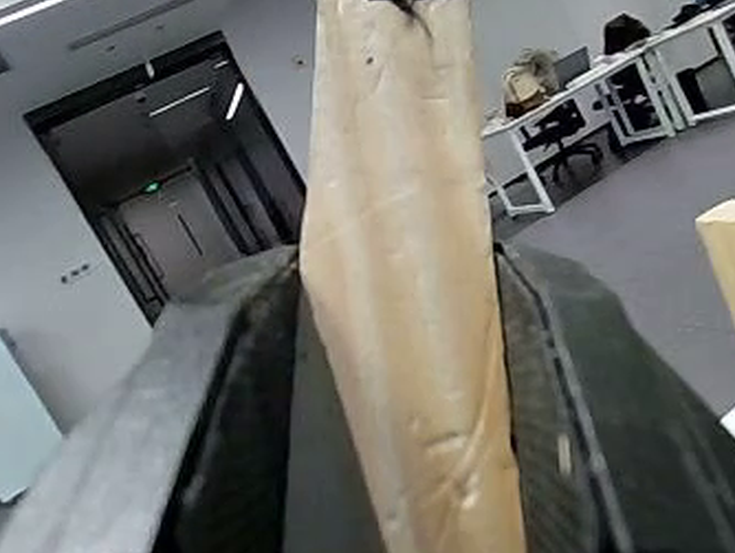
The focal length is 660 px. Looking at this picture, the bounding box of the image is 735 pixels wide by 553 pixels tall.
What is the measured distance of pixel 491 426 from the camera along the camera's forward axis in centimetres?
8.3

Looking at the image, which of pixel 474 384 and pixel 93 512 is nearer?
pixel 93 512

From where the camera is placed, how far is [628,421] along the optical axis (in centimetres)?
6.1

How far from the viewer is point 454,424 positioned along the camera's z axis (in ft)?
0.270

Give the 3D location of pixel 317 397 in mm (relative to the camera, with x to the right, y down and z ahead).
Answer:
(-6, 16, 88)

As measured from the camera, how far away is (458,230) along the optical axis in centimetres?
9.1

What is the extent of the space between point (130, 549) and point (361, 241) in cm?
4.6

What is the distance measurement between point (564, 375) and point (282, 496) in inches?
1.53

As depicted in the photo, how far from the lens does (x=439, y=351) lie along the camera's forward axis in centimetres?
8.5

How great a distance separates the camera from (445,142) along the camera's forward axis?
9.4 cm

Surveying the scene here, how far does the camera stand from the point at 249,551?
0.243 ft

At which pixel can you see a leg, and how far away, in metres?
(408, 358), 0.085 metres

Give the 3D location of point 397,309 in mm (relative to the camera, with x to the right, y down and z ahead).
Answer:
(4, 4, 87)

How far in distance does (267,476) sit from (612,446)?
0.040m

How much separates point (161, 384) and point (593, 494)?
0.043 meters

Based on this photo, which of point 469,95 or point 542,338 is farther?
point 469,95

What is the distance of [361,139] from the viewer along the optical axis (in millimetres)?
94
